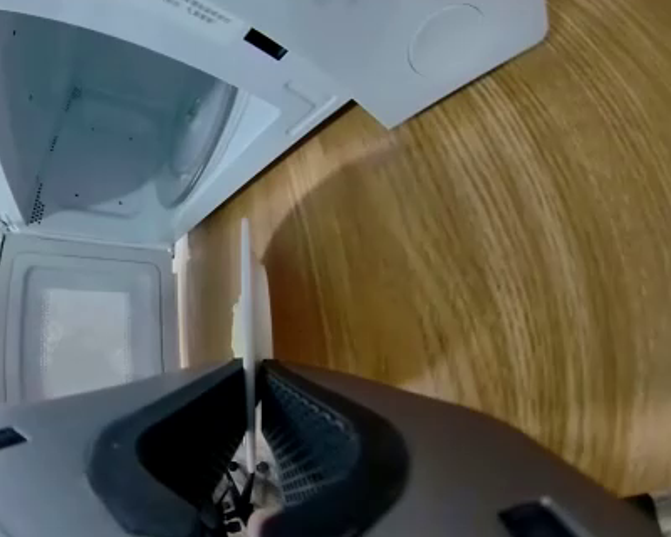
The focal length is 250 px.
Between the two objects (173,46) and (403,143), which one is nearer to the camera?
(173,46)

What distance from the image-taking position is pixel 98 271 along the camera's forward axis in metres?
0.229

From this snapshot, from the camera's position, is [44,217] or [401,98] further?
[44,217]

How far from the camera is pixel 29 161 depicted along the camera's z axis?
0.143 meters

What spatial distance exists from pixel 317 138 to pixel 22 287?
1.189 ft

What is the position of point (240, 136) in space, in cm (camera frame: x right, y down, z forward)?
(-6.8, -10.2, 16.8)

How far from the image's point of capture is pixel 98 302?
22.4cm

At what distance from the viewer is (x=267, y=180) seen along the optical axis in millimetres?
217

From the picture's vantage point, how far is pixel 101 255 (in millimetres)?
234

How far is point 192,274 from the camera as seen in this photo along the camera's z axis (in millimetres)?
311

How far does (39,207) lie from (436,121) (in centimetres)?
41.3

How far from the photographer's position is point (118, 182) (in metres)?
0.261

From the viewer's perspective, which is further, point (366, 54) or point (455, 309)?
point (455, 309)

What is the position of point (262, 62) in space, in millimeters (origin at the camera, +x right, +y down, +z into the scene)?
(-30, -103, 100)

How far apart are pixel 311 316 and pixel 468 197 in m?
0.122

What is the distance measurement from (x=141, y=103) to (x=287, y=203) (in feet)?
1.200

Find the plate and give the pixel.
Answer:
(250, 294)

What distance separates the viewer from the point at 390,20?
7.8 cm
